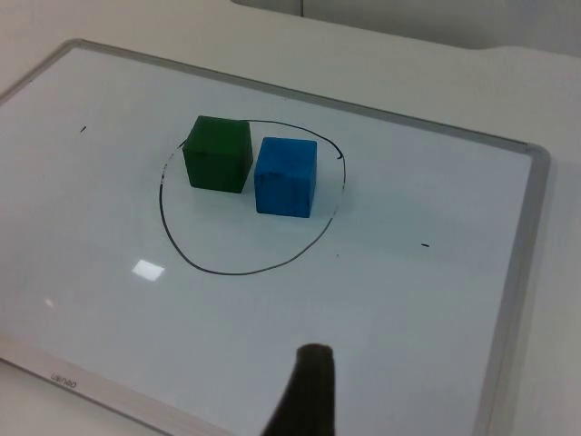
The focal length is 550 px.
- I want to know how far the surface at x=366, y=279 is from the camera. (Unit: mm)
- 457 mm
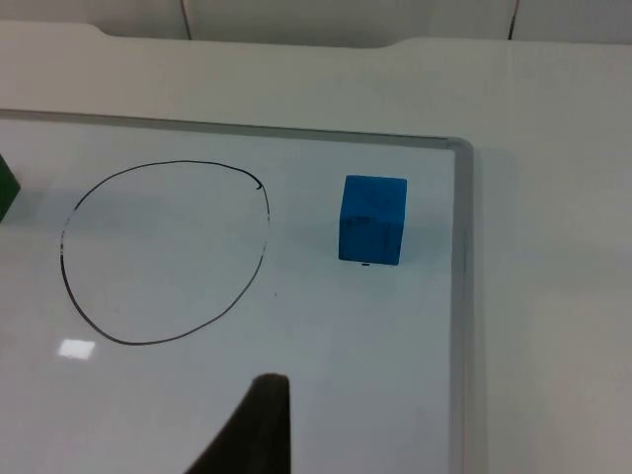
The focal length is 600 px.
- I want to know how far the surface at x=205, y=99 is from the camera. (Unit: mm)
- 651 mm
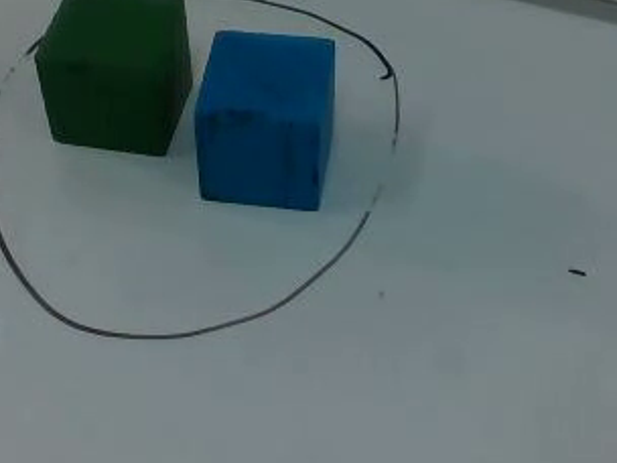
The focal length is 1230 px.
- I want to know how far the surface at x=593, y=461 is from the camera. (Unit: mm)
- 427 mm
